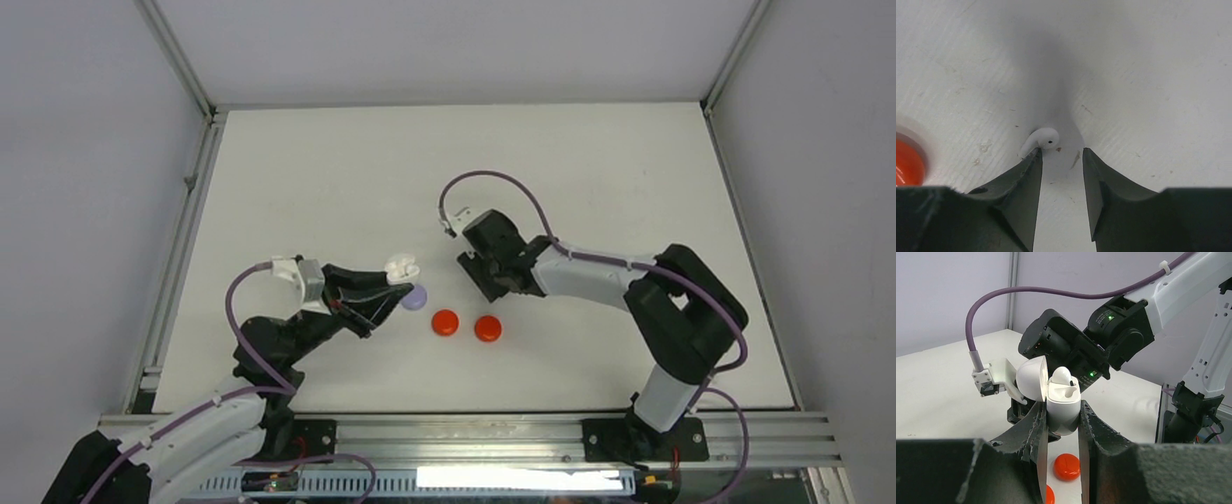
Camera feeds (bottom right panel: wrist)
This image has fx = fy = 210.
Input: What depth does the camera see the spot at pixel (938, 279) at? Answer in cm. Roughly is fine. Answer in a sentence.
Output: Looking through the camera, the spot at pixel (938, 279) is about 61 centimetres away.
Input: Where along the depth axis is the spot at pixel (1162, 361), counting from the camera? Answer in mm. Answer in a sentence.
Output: From where the picture was taken, the spot at pixel (1162, 361) is about 756 millimetres away.
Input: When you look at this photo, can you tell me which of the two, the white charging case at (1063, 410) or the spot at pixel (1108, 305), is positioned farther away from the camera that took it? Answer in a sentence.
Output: In this photo, of the white charging case at (1063, 410) and the spot at pixel (1108, 305), the more distant one is the spot at pixel (1108, 305).
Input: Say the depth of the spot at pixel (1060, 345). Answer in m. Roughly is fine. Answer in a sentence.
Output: The spot at pixel (1060, 345) appears at a camera distance of 0.25 metres.
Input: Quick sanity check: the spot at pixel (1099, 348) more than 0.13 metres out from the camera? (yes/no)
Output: yes
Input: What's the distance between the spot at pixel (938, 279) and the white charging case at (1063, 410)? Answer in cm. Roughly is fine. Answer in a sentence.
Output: A straight line from the spot at pixel (938, 279) to the white charging case at (1063, 410) would be 70 centimetres long.
